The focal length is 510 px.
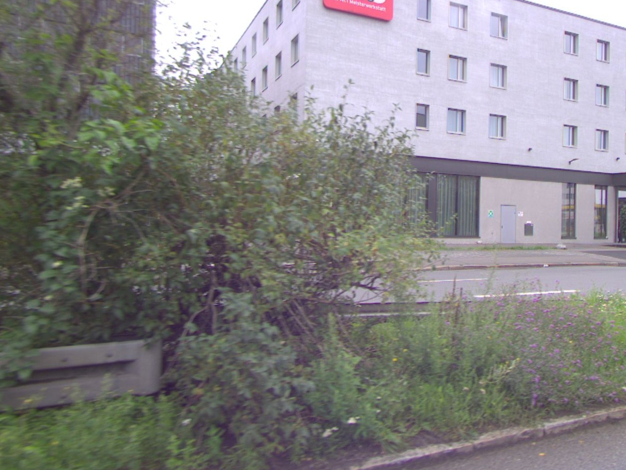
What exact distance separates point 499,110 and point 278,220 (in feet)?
104

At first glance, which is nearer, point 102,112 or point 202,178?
point 202,178

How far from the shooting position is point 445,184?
179 ft

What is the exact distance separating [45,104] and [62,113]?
0.15m

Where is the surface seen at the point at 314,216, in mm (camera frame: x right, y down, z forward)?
(20, -146, 4058)

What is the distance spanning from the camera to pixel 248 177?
3.77m

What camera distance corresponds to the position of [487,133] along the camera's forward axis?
31.2 meters

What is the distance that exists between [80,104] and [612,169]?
39.7 m

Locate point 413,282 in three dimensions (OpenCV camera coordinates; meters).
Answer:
(0.72, 0.33, 3.60)

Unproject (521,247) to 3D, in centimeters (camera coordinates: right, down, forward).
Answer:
(1035, 61, 2442)

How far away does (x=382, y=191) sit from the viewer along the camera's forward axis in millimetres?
3929

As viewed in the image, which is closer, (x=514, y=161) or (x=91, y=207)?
(x=91, y=207)

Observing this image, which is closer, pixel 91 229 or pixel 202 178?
pixel 91 229

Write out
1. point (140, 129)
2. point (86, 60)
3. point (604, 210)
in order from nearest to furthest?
1. point (140, 129)
2. point (86, 60)
3. point (604, 210)

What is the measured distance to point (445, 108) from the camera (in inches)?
1179

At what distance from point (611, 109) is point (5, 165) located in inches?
1594

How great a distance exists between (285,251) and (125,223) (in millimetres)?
986

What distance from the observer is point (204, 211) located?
376 cm

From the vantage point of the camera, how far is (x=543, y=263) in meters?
19.1

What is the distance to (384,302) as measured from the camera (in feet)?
18.1

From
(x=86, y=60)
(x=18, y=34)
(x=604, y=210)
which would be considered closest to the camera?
(x=18, y=34)

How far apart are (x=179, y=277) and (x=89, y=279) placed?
486 millimetres

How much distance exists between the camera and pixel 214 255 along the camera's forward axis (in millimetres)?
3544
